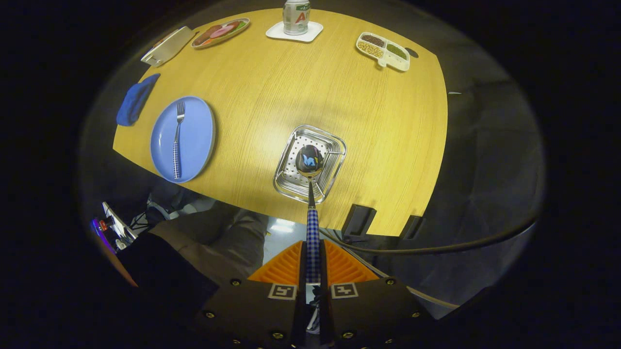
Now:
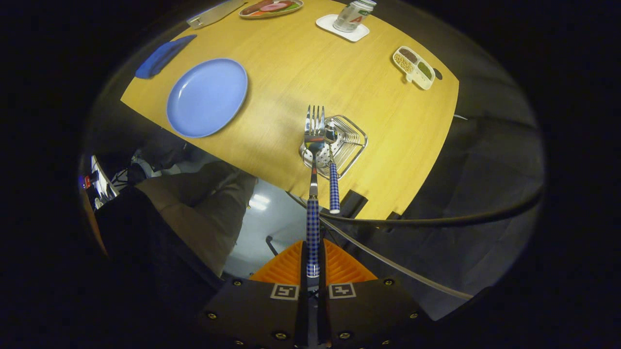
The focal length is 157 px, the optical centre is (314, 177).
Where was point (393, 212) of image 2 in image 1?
[411, 216]
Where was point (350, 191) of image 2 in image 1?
[353, 205]
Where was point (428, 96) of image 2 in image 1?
[411, 77]
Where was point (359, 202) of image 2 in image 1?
[367, 215]
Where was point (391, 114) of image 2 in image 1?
[376, 108]
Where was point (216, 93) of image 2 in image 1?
[189, 132]
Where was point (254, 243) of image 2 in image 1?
hidden
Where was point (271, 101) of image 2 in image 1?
[242, 128]
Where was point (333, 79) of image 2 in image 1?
[298, 87]
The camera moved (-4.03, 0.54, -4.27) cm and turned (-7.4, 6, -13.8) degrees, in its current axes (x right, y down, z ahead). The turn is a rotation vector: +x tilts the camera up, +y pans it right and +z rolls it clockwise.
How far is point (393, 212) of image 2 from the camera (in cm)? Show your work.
Same point in image 1: (411, 216)
Lens distortion: too large to triangulate
Depth ≈ 36.2 cm
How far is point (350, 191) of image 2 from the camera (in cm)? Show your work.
Same point in image 1: (353, 205)
Lens distortion: too large to triangulate
Depth ≈ 33.2 cm
